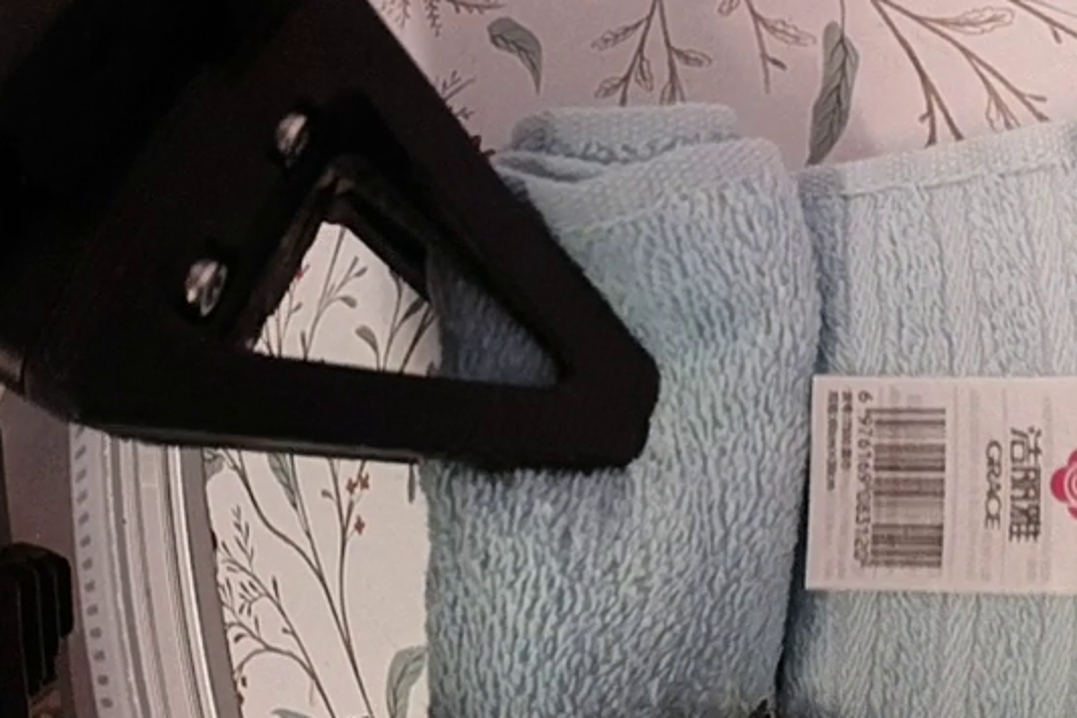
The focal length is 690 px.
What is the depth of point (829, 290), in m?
0.10
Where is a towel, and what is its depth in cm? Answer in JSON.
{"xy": [608, 619], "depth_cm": 8.8}
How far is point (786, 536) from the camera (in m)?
0.10
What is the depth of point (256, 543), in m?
0.19
